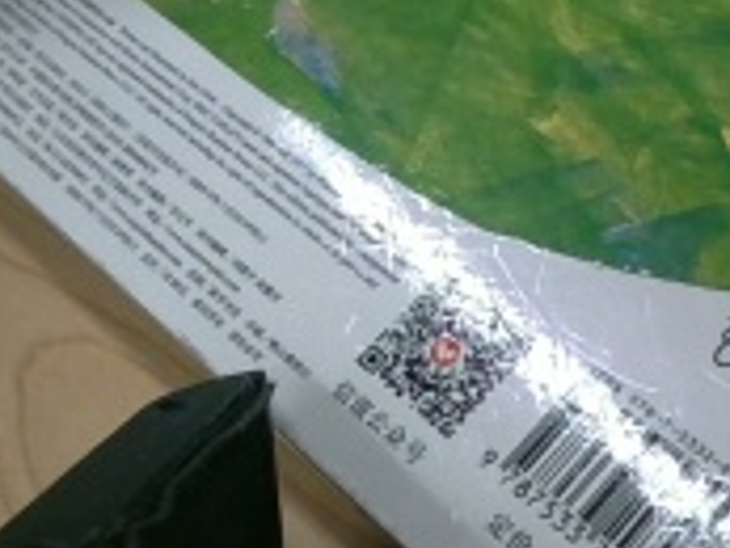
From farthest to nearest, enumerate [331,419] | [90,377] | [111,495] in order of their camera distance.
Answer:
1. [90,377]
2. [331,419]
3. [111,495]

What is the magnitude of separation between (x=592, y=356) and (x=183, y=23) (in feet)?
0.226

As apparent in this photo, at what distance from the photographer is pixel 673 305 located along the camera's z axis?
0.083 m

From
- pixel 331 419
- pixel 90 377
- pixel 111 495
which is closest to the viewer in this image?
pixel 111 495

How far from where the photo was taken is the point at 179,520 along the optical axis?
2.78 inches

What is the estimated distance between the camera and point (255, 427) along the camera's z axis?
8.2cm

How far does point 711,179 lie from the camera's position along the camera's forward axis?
0.087 m

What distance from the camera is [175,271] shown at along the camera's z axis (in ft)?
0.345

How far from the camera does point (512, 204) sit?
3.67 inches

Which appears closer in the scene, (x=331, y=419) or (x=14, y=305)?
(x=331, y=419)

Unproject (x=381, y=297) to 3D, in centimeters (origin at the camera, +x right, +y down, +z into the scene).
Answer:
(0.2, 0.2, 9.3)

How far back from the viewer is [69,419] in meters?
0.136

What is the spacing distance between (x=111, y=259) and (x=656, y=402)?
0.208 ft

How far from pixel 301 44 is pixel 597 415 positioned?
5.7cm

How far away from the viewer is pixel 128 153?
11.4cm

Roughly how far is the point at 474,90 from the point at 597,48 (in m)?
0.014

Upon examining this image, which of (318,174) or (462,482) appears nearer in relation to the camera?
(462,482)

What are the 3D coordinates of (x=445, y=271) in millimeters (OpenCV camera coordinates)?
(8, 0, 92)

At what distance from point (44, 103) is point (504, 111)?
0.059 meters

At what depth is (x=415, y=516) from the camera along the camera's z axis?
0.267ft

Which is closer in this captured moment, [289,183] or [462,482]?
[462,482]

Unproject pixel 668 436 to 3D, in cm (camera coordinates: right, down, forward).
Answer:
(2.7, 1.4, 7.7)
